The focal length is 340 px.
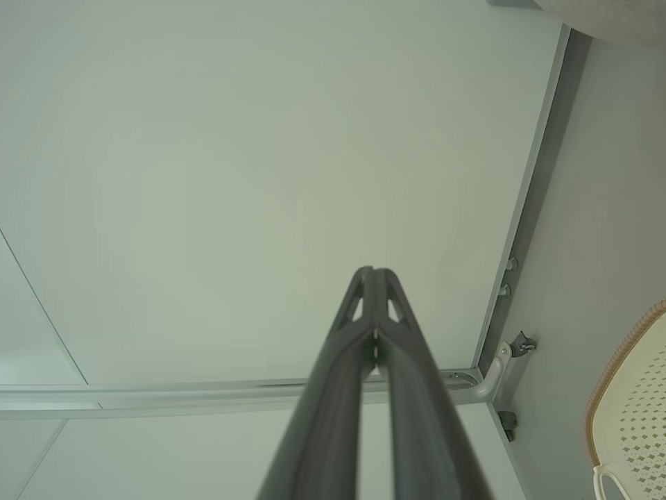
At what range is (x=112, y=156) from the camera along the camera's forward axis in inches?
27.79

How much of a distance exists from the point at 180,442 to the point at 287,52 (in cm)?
89.2

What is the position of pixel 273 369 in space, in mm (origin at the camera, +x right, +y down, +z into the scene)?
(-173, 352, 1020)

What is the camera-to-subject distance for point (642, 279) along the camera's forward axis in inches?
19.55

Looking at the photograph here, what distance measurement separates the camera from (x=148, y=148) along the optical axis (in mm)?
701

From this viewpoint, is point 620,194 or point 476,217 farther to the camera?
point 476,217

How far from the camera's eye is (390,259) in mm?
827

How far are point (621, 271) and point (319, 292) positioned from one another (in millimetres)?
636

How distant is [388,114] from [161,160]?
0.47 meters

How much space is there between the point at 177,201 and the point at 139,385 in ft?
2.08

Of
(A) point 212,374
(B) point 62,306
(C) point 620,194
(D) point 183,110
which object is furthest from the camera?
(A) point 212,374

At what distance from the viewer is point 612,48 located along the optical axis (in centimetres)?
53.4

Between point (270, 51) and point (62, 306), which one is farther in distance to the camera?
point (62, 306)

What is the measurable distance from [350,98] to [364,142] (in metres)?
0.09

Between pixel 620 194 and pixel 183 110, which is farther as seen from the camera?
pixel 183 110

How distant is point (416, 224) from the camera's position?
0.78 meters

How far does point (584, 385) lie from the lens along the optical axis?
63.4cm

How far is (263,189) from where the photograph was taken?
745 millimetres

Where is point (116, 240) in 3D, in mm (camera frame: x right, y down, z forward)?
(-485, -21, 796)

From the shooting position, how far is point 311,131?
2.234 feet

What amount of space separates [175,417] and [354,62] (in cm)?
92.9

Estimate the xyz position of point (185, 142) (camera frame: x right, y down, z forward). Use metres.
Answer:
(-0.291, -0.213, 0.696)

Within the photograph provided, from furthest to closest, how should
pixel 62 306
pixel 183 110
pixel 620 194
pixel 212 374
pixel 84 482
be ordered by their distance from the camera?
pixel 212 374 → pixel 62 306 → pixel 84 482 → pixel 183 110 → pixel 620 194
